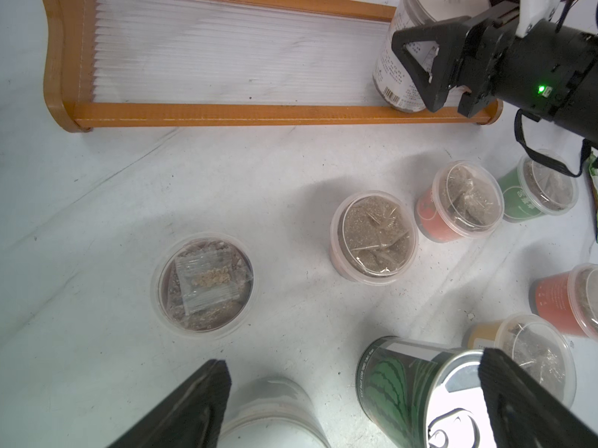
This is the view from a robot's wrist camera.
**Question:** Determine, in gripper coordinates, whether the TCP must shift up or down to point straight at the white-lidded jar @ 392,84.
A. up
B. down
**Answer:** A. up

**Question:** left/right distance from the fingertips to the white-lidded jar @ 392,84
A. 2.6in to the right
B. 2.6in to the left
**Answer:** A. 2.6in to the right

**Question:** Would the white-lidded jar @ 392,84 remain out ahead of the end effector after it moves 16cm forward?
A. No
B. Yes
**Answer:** B. Yes

